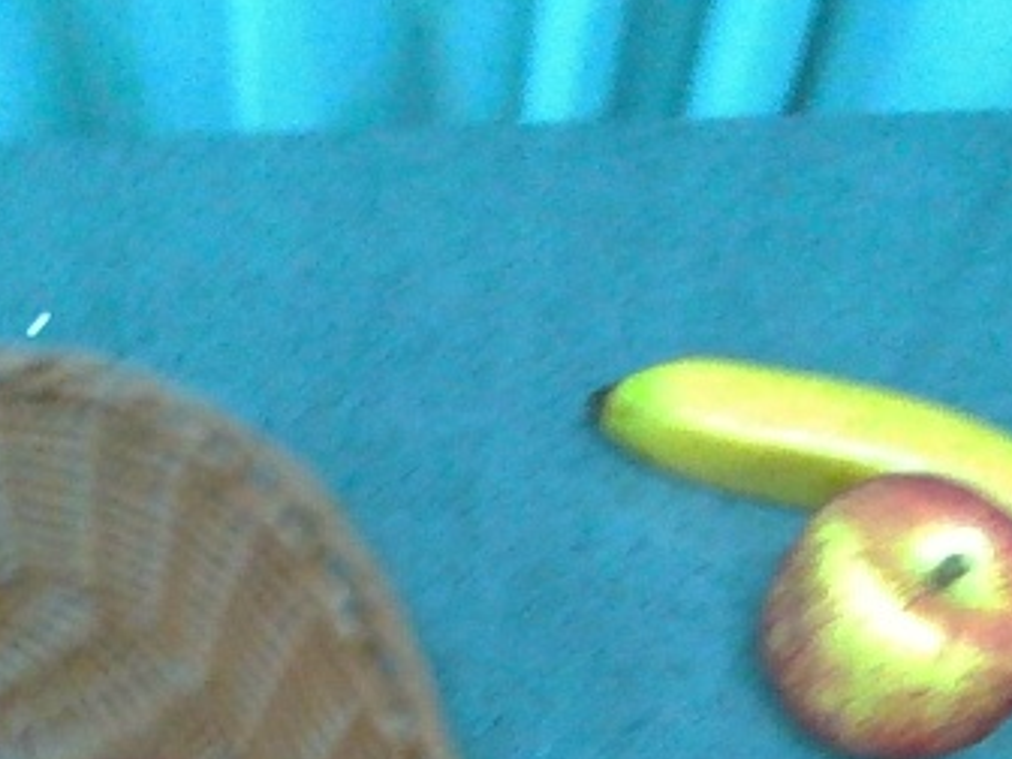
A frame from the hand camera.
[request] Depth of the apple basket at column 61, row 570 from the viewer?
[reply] About 0.319 m.
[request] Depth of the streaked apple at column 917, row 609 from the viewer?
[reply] About 0.279 m.
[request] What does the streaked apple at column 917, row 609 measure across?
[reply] Approximately 0.074 m.
